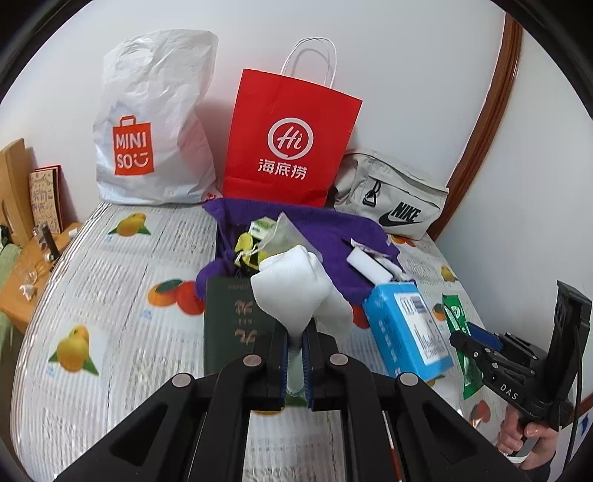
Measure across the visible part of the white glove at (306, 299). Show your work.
True span ≈ 3.0 cm
Endpoints: (277, 320), (332, 282)
Span in pixels = √((332 − 277)² + (320 − 282)²) = 67 px
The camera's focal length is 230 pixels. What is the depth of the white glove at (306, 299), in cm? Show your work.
Distance = focal length × true span / span in pixels = 230 × 3.0 / 67 = 10.3 cm
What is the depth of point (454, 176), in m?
0.612
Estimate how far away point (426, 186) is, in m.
0.503
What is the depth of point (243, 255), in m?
0.303
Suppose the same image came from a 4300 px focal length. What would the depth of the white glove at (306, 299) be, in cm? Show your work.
Distance = focal length × true span / span in pixels = 4300 × 3.0 / 67 = 192.5 cm
